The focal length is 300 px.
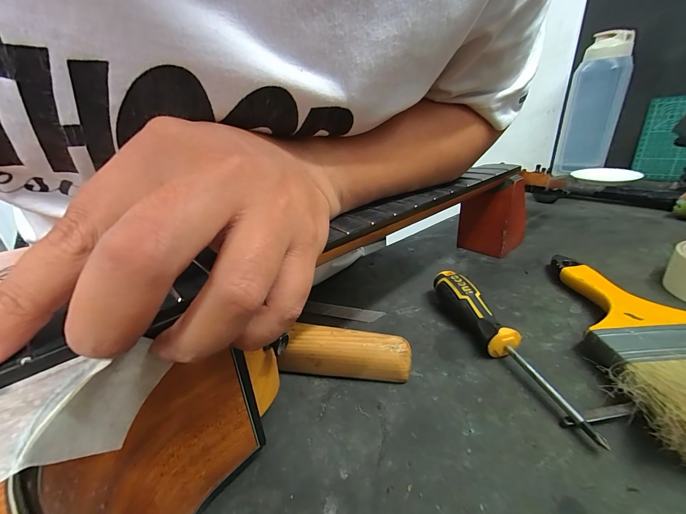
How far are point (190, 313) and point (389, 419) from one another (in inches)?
5.99

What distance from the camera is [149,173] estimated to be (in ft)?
0.32

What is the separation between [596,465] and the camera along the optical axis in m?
0.15

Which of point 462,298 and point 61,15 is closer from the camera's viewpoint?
point 61,15

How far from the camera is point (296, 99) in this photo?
0.14 m

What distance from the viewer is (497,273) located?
33.9 centimetres

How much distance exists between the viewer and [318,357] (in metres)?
0.22

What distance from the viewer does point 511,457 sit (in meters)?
0.16

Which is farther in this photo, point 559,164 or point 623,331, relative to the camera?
point 559,164

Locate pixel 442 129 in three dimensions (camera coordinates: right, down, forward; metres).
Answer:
(0.077, -0.099, 0.229)

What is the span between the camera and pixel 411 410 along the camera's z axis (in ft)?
0.64

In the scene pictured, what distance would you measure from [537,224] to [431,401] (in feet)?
1.23

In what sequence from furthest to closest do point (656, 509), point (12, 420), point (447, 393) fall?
point (447, 393) > point (656, 509) > point (12, 420)

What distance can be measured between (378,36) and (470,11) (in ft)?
0.18

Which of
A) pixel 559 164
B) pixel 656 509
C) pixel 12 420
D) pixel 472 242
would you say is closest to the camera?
pixel 12 420

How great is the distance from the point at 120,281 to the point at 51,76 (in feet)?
0.35

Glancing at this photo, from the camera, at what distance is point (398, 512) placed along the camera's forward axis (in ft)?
0.47

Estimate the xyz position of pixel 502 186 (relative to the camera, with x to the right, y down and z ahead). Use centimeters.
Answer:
(18.2, -8.1, 33.9)

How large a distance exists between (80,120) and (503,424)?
270 mm

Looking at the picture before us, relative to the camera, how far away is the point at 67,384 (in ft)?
0.28

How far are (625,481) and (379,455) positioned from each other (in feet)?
0.40

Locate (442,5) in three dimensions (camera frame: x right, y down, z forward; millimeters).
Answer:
(48, -121, 143)
